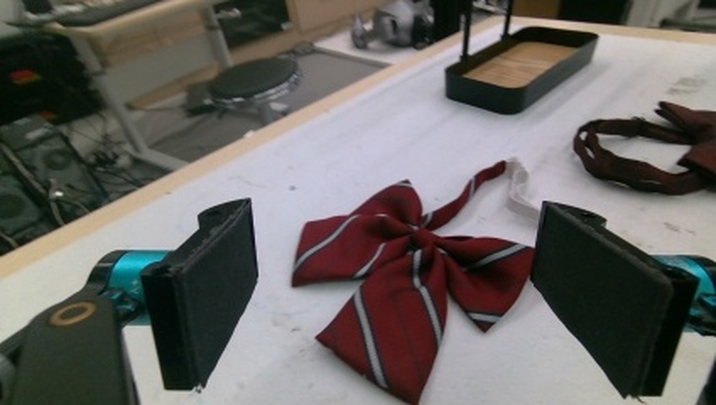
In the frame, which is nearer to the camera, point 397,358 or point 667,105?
point 397,358

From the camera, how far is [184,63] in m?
1.748

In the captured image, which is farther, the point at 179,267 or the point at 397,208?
the point at 397,208

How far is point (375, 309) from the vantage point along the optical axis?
0.210m

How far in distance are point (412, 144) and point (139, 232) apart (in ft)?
0.848

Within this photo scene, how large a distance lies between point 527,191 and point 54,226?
1448 millimetres

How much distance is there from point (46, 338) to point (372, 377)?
158 millimetres

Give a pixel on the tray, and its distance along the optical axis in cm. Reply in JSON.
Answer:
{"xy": [517, 68], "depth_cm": 45.1}

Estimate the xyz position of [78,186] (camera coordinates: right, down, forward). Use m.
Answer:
(-1.045, -0.060, 1.357)

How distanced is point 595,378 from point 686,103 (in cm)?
33.1

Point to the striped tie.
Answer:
[397, 286]

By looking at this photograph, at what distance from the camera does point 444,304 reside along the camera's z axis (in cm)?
21.1

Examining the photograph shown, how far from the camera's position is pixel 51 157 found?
1.272 meters

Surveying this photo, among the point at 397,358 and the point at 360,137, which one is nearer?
the point at 397,358

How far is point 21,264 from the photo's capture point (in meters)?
0.321

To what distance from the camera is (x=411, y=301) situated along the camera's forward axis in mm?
211

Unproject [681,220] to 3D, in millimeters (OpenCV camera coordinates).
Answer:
(220, 12, 247)

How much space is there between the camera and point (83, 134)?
2007 mm

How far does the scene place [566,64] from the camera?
0.411 metres
